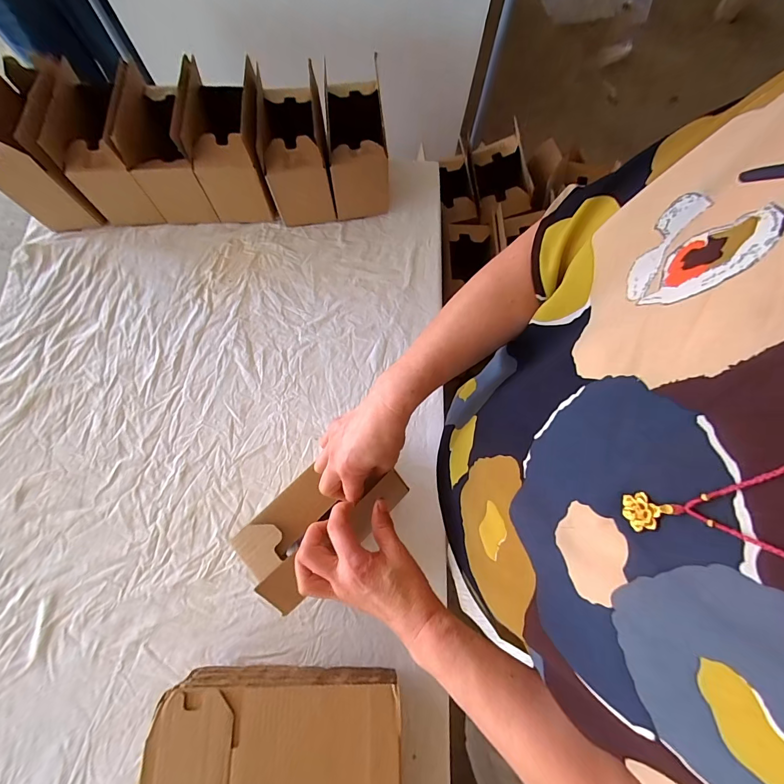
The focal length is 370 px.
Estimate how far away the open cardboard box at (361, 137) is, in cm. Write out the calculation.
Opposite edges: (325, 65), (341, 220)
Physical size: about 31.3 cm
Apparent size = sqrt((341 - 325)^2 + (220 - 65)^2) = 156 px
Distance from the camera = focal length * physical size / apparent size = 370 * 31.3 / 156 = 74.2 cm
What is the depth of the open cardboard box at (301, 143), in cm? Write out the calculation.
Opposite edges: (307, 60), (329, 222)
Physical size: about 31.6 cm
Apparent size = sqrt((329 - 307)^2 + (222 - 60)^2) = 163 px
Distance from the camera = focal length * physical size / apparent size = 370 * 31.6 / 163 = 71.7 cm
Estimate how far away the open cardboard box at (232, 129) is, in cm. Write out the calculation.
Opposite edges: (245, 56), (271, 222)
Physical size: about 31.7 cm
Apparent size = sqrt((271 - 245)^2 + (222 - 56)^2) = 168 px
Distance from the camera = focal length * physical size / apparent size = 370 * 31.7 / 168 = 69.8 cm
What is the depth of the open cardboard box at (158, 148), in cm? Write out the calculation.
Opposite edges: (130, 64), (173, 224)
Physical size: about 31.9 cm
Apparent size = sqrt((173 - 130)^2 + (224 - 64)^2) = 166 px
Distance from the camera = focal length * physical size / apparent size = 370 * 31.9 / 166 = 71.1 cm
